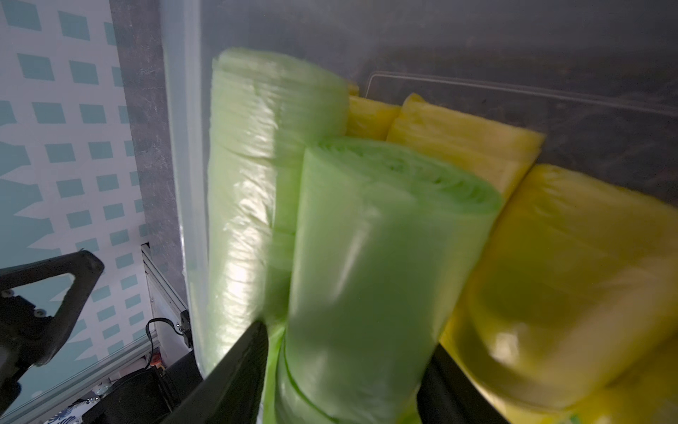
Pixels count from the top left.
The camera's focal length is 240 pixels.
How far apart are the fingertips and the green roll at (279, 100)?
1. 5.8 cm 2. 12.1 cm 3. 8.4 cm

3.

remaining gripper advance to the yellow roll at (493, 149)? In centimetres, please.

1.2 cm

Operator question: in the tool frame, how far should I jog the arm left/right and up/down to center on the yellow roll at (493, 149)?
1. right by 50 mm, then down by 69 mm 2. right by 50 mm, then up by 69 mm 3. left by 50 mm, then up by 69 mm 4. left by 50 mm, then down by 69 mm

2.

